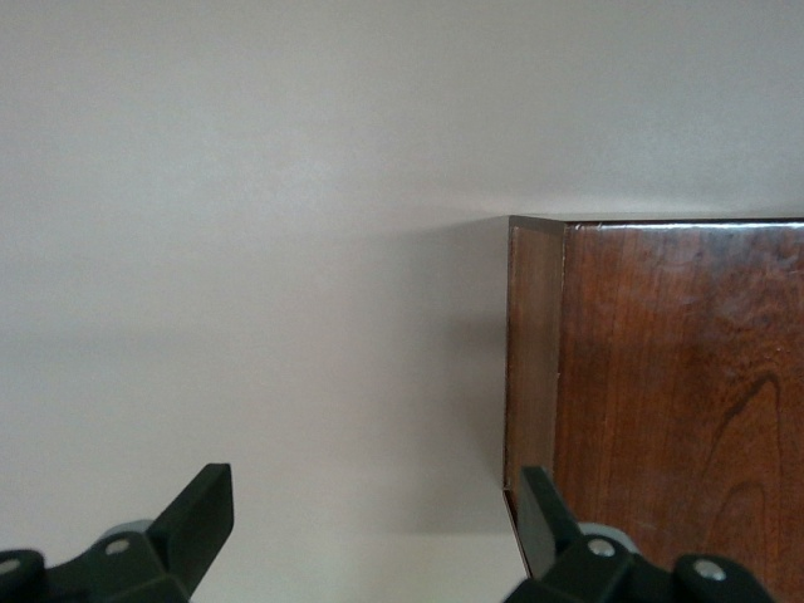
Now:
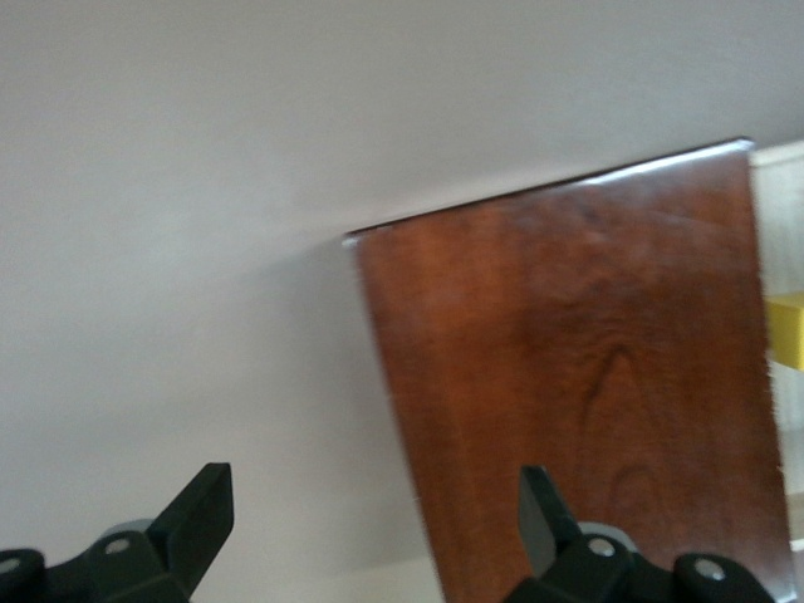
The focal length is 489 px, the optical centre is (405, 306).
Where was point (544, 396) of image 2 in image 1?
[692, 404]
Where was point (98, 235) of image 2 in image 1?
[248, 166]
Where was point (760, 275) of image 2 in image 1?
out of view
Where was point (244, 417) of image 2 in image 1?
[340, 369]
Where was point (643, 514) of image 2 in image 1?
[747, 527]
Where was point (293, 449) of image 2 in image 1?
[378, 408]
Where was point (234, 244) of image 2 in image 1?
[376, 204]
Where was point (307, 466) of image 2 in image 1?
[386, 427]
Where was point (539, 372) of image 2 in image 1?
[694, 382]
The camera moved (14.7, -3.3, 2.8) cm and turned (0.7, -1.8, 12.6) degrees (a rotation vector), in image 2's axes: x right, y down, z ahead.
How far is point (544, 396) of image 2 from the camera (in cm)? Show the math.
Match in image 1: (692, 404)
Lens distortion: small
Without the rotation = (692, 404) rotated by (-0.7, 1.8, -12.6) degrees = (729, 344)
Parallax in x = 729 - 544 = 185 px
Pixels from centre = 729 - 405 = 324 px
Depth = (focal length * move right - pixels from centre * move ahead) / parallax = (489 * 14.7 - 324 * 2.8) / 185 = (7188.3 - 907.2) / 185 = 6281.1 / 185 = 34.0 cm
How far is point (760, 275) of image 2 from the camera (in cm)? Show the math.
Match in image 1: out of view, so can't triangulate
Depth: about 31.5 cm
